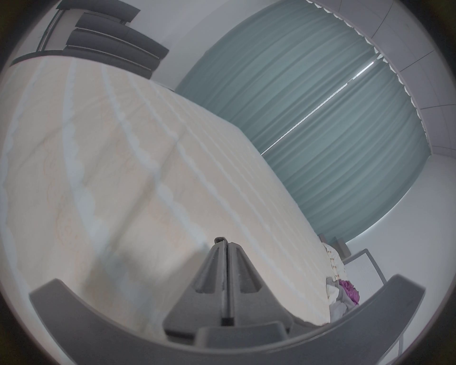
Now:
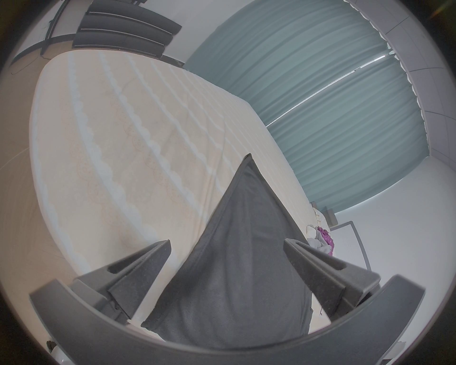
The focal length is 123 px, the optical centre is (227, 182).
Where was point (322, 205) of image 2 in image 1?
[331, 236]
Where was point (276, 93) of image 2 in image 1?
[270, 116]
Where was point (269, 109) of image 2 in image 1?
[264, 134]
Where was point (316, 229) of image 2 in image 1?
[338, 286]
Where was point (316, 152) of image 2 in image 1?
[321, 178]
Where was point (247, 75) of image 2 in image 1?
[238, 98]
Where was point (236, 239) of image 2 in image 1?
out of view
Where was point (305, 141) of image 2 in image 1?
[307, 167]
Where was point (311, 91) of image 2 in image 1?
[308, 110]
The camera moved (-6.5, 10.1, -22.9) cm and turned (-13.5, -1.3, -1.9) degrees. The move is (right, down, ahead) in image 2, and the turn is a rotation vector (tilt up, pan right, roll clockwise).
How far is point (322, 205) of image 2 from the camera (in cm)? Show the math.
Same point in image 1: (331, 236)
Lens distortion: too large to triangulate
Depth ~ 162.1 cm
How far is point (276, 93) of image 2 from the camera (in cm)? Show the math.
Same point in image 1: (270, 116)
Lens distortion: too large to triangulate
Depth ~ 125.2 cm
